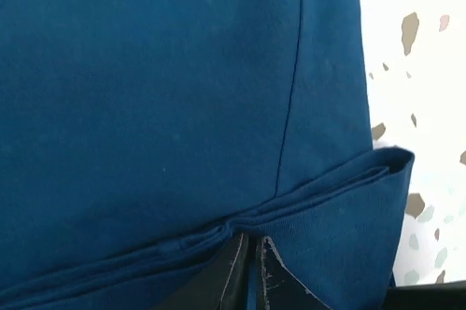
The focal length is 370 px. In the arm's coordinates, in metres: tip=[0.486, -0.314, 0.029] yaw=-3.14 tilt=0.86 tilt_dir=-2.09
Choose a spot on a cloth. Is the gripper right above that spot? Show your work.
Cloth: pixel (136, 94)
Going straight down, the gripper lands at: (236, 233)
Offset right in the image ≈ -0.040 m
Offset up in the image ≈ 0.057 m
Image right, in the arm's axes = (cos(yaw), sin(yaw)) = (cos(-3.14), sin(-3.14)) = (-1.000, -0.002)
Image up, in the arm's axes = (-sin(yaw), cos(yaw)) = (0.002, -1.000)
Move = offset right · image right + offset up · image up = -0.040 · (-1.000, -0.002) + 0.057 · (0.002, -1.000) = (0.040, -0.057) m
Target = tip + move = (0.486, -0.314) + (0.040, -0.057) = (0.526, -0.371) m
Distance to move = √(0.040² + (-0.057)²) = 0.070 m
Lined up (within 0.02 m)? 0.070 ≥ 0.02, so no
